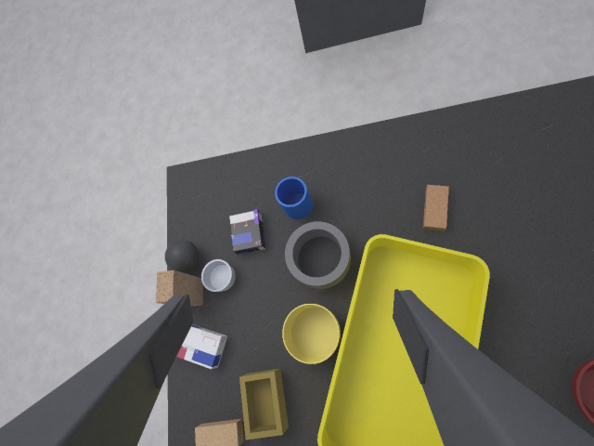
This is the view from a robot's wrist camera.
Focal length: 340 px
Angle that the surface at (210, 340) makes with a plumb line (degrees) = 90
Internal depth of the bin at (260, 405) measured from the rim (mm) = 31
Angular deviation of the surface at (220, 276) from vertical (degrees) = 90
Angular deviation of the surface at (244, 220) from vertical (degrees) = 90
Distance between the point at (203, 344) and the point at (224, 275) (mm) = 115
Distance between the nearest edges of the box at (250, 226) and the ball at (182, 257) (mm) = 62
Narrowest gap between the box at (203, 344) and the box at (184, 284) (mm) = 26
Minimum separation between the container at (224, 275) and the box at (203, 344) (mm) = 62
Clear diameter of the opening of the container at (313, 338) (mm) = 79
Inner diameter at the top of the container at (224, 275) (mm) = 48
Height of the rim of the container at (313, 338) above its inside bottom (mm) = 52
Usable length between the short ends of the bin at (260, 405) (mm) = 66
